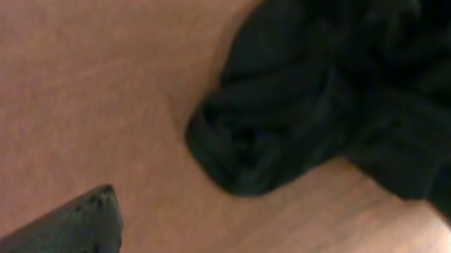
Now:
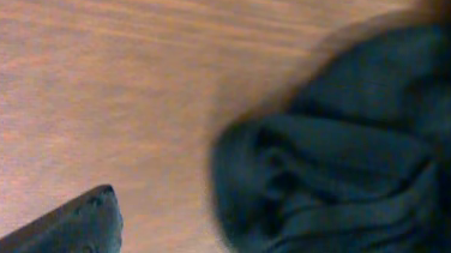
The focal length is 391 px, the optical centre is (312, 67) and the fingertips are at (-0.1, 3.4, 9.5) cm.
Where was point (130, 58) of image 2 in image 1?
[99, 115]
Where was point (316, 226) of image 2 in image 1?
[281, 149]
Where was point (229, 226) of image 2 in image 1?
[225, 183]
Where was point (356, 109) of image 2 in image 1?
[264, 65]
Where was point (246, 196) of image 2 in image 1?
[225, 157]
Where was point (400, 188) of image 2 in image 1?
[317, 94]
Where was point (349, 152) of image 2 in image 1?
[273, 93]
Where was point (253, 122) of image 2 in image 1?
[201, 109]
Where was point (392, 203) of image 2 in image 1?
[320, 106]
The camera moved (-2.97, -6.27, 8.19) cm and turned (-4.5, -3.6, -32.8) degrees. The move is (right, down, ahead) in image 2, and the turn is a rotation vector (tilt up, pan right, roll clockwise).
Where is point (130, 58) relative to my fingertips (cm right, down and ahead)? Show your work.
In image 1: (99, 115)
Lens distortion: small
Corrected for the turn = (99, 115) rotated by (4.5, 3.6, 32.8) degrees = (144, -28)
Parallax in y = -28 - 58 = -86 px
Pixels from centre = -28 - 67 = -95 px
Depth = (focal length · move down - pixels from centre · move ahead) / parallax = (391 · (-6.27) - (-95) · 8.19) / (-86) = (-2451.57 - (-778.05)) / (-86) = -1673.52 / (-86) = 19.5 cm
Right of the camera = (x - centre x) · depth / focal length = (130 - 312) · 19.5 / 391 = -9.1 cm
Down from the camera = (y - centre y) · depth / focal length = (58 - 67) · 19.5 / 391 = -0.4 cm
From the fingertips = (right, down, depth) - fingertips = (-9.1, -0.4, 19.5) - (-0.1, 3.4, 9.5) = (-9.0, -3.8, 10.0) cm
Between the fingers? no
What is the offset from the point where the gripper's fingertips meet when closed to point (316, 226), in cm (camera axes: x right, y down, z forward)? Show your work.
In image 1: (281, 149)
Lens distortion: small
Corrected for the turn = (281, 149) rotated by (4.5, 3.6, 32.8) degrees = (274, 96)
Parallax in y = 96 - 226 = -130 px
Pixels from centre = 96 - 67 = 29 px
Depth = (focal length · move down - pixels from centre · move ahead) / parallax = (391 · (-6.27) - 29 · 8.19) / (-130) = (-2451.57 - 237.51) / (-130) = -2689.08 / (-130) = 20.7 cm
Right of the camera = (x - centre x) · depth / focal length = (316 - 312) · 20.7 / 391 = 0.2 cm
Down from the camera = (y - centre y) · depth / focal length = (226 - 67) · 20.7 / 391 = 8.4 cm
From the fingertips = (right, down, depth) - fingertips = (0.2, 8.4, 20.7) - (-0.1, 3.4, 9.5) = (0.3, 5.0, 11.2) cm
Between the fingers? no
